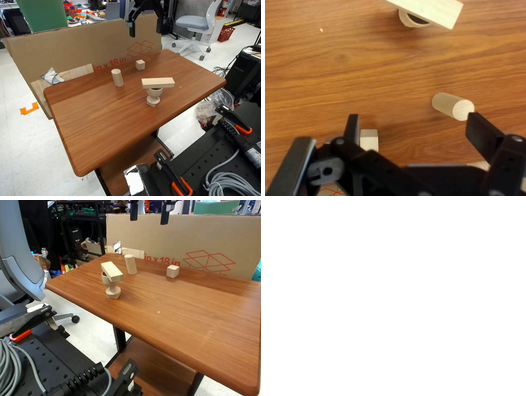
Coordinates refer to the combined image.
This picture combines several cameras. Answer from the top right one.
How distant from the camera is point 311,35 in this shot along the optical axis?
298mm

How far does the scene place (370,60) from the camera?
12.55 inches

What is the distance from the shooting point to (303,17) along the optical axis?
11.43 inches

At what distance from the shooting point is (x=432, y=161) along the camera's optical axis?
377 millimetres

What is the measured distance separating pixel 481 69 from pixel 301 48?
11.54 inches

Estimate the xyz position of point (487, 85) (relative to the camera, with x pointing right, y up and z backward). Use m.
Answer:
(0.155, 0.021, -0.353)

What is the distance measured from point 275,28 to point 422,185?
319 mm

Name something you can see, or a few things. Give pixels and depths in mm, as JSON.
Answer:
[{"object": "cylindrical block", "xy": [447, 104], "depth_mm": 301}, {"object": "wooden cube", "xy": [369, 141], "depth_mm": 312}]

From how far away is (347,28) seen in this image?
30.2 cm

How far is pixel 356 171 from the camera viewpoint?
9.2 centimetres

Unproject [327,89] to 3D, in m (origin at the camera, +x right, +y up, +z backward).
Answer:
(-0.112, 0.015, -0.322)

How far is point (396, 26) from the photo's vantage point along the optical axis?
31.1 centimetres

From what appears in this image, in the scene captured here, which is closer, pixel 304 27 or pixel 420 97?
pixel 304 27

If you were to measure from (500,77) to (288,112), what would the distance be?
36.2 cm

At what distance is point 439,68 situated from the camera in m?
0.34

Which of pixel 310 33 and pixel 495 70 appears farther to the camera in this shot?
pixel 495 70

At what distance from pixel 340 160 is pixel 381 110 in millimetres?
238

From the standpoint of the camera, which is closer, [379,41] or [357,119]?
[357,119]
